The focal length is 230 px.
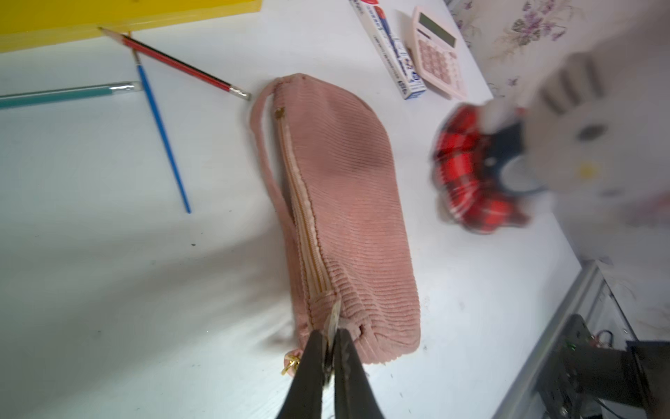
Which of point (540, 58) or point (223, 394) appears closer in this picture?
point (223, 394)

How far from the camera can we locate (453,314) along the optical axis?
0.287m

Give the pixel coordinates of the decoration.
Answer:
(468, 164)

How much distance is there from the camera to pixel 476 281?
32.5cm

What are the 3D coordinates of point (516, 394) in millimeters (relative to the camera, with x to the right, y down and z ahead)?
(234, 222, 296)

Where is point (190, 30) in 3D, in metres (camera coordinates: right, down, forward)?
(-0.139, -0.163, 0.232)

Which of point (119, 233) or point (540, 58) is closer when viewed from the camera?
point (119, 233)

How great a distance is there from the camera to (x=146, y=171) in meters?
0.179

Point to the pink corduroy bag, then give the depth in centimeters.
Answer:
(344, 204), 21.8 centimeters

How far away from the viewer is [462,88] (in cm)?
42.9

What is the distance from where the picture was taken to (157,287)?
6.36 inches

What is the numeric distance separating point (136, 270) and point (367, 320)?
0.524 ft

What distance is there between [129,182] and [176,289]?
8.1cm

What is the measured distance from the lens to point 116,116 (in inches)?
7.09

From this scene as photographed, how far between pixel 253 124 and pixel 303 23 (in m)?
0.182

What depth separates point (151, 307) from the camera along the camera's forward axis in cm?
15.7

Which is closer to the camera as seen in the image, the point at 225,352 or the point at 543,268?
the point at 225,352

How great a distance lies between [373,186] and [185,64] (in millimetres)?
206

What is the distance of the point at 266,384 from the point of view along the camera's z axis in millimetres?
174
